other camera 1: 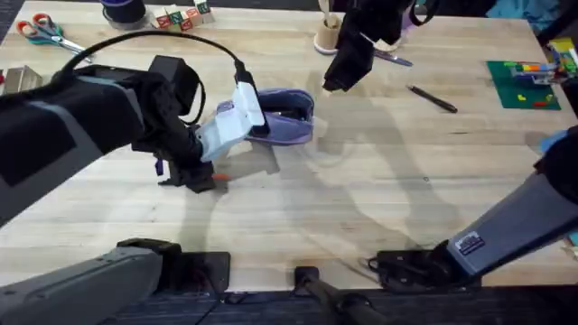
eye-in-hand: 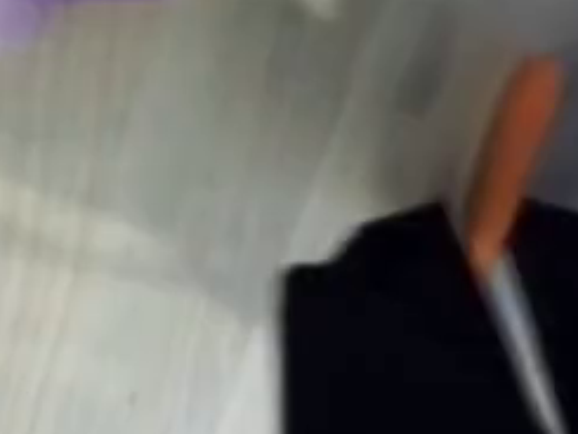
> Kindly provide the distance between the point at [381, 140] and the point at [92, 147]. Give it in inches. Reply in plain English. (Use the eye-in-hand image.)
The straight-line distance between the point at [381, 140] and the point at [92, 147] is 2.6 inches.
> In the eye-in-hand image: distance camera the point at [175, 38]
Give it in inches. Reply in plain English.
The photo places the point at [175, 38] at a depth of 7.0 inches.
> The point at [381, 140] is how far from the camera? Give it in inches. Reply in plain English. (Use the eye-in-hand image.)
By my estimate, the point at [381, 140] is 7.7 inches from the camera.
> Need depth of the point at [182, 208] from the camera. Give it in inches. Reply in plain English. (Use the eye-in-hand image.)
The camera sees the point at [182, 208] at a depth of 8.0 inches.
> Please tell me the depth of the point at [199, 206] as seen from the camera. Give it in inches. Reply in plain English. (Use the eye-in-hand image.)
The point at [199, 206] has a depth from the camera of 8.0 inches.
